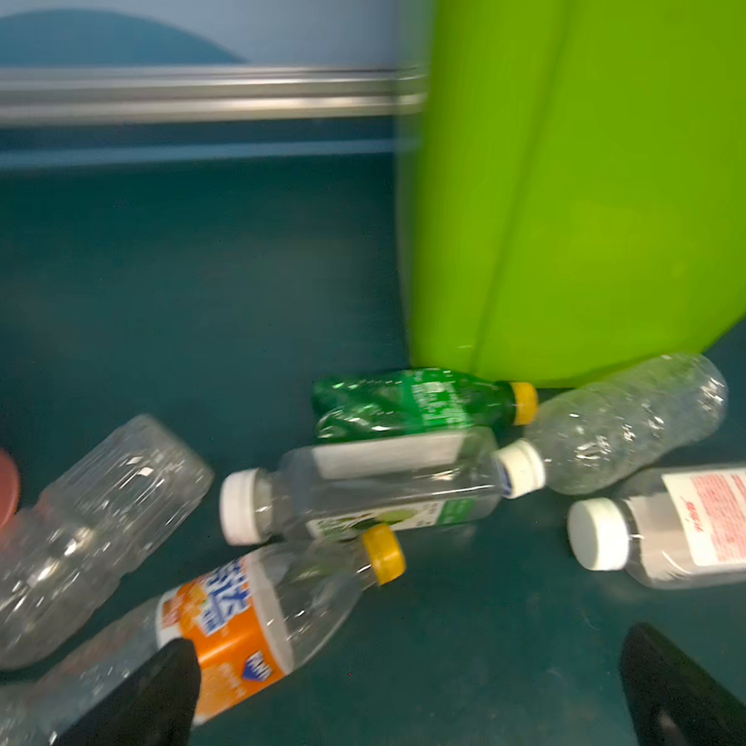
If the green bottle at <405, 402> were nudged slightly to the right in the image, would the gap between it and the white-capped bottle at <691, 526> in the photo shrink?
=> Yes
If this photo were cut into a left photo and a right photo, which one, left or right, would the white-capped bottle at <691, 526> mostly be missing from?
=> Left
